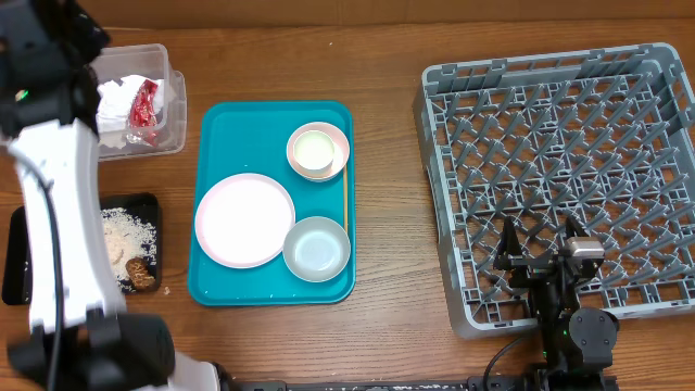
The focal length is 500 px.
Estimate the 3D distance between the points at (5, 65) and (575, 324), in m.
0.739
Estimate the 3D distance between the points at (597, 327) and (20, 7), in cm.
70.3
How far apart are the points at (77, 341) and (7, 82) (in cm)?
35.4
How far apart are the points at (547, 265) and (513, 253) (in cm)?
4.9
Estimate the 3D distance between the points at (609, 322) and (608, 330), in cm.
1.1
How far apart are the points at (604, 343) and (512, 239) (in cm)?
18.4
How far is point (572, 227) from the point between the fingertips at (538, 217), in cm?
5.4
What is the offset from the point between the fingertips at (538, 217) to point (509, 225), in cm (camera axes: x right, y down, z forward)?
-4.9, 1.0, -1.9
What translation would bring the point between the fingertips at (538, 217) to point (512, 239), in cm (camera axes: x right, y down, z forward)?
-5.2, 2.9, -3.9
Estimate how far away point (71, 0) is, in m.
0.615
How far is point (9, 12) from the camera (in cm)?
46.6
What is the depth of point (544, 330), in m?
0.675
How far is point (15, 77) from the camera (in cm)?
59.2
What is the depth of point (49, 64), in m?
0.500
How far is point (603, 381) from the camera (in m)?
0.635
